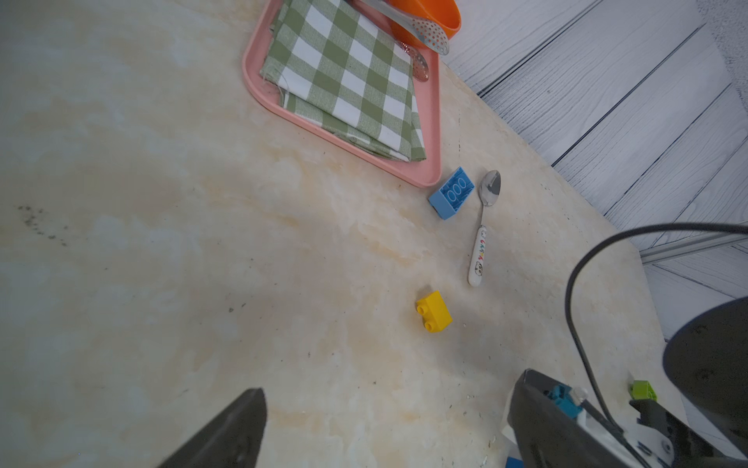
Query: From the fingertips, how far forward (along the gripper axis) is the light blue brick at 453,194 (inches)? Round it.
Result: Roughly 9 in.
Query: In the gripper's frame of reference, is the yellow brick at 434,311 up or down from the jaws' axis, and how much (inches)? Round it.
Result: It's 3 in down.
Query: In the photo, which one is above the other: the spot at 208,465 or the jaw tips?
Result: In the photo, the jaw tips are above the spot at 208,465.
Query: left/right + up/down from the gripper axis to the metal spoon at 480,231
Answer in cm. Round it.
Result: It's 13 cm to the right and 5 cm down in the gripper's frame.
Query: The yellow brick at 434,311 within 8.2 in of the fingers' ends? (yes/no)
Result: Yes
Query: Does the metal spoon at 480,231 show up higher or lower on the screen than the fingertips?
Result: In the picture, the metal spoon at 480,231 appears higher than the fingertips.
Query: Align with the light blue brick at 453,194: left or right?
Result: Going by the photo, right.
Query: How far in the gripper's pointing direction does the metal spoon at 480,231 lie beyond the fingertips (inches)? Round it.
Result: Something like 10 in.
